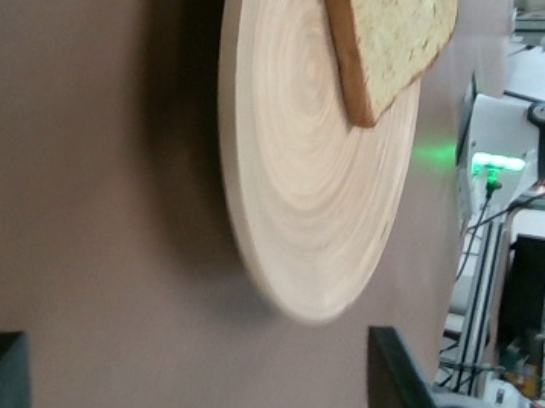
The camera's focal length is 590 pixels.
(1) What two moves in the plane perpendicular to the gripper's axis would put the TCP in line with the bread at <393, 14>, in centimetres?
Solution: right by 12.0, up by 11.4
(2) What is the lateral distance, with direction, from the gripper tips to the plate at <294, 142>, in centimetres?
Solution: right by 4.3
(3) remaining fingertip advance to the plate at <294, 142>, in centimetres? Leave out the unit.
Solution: 18.9
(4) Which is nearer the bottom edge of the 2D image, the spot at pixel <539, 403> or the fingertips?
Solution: the spot at pixel <539, 403>
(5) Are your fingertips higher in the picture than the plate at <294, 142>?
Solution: no
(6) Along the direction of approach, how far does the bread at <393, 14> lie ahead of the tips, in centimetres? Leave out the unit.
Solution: 26.3
